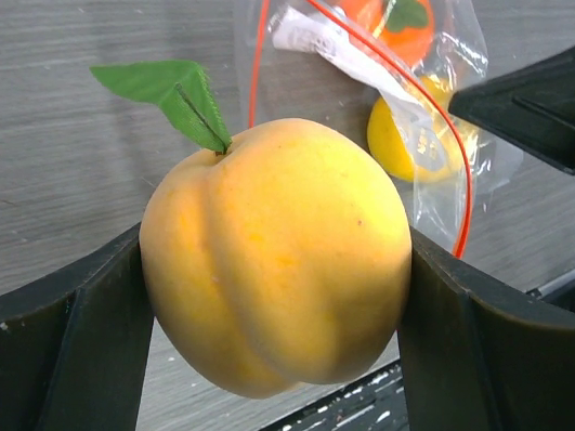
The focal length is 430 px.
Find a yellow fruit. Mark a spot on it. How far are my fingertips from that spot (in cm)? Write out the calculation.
Where the fingertips would meet: pixel (273, 232), depth ≈ 14.9 cm
Yellow fruit: pixel (275, 242), depth ≈ 9.4 cm
Forward = object depth - fingertip depth = 9.4 - 14.9 = -5.5 cm
Right of the fingertips ≈ 0.1 cm
Down from the fingertips ≈ -0.4 cm
Distance = sqrt(forward^2 + right^2 + down^2) = sqrt((-5.5)^2 + 0.1^2 + (-0.4)^2) = 5.5 cm
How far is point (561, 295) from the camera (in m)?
0.44
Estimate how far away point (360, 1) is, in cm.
30.0
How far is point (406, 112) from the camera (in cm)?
27.0
